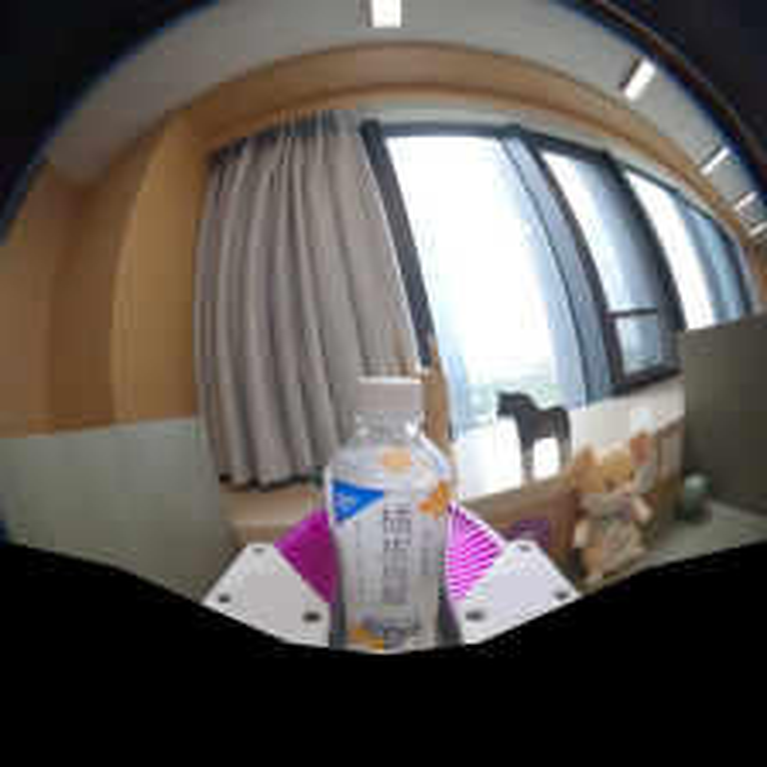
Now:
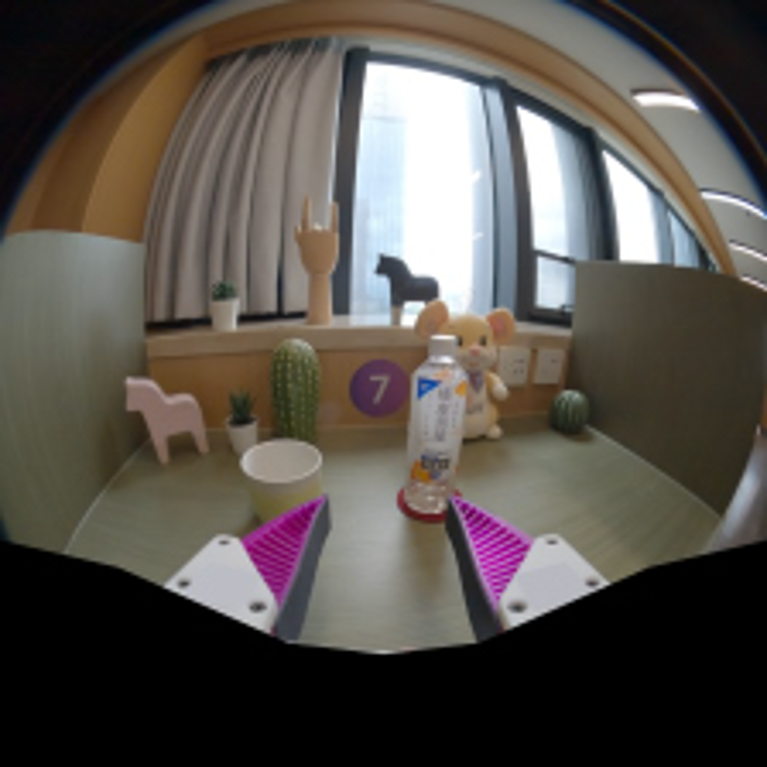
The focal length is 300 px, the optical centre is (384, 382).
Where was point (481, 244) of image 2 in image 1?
[561, 324]
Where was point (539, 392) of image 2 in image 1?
[663, 485]
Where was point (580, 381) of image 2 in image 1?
[697, 460]
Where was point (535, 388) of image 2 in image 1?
[661, 484]
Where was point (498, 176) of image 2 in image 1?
[556, 240]
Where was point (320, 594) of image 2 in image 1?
out of view
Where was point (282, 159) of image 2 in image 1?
[341, 277]
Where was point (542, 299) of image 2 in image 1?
[630, 364]
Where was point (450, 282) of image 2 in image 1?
[542, 375]
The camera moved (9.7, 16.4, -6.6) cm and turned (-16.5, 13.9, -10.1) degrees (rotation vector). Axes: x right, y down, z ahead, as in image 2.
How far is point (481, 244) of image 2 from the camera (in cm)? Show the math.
Match in image 1: (561, 324)
Lens distortion: too large to triangulate
Estimated depth ~ 119.5 cm
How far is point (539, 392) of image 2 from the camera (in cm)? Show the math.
Match in image 1: (663, 485)
Lens distortion: too large to triangulate
Estimated depth ~ 66.8 cm
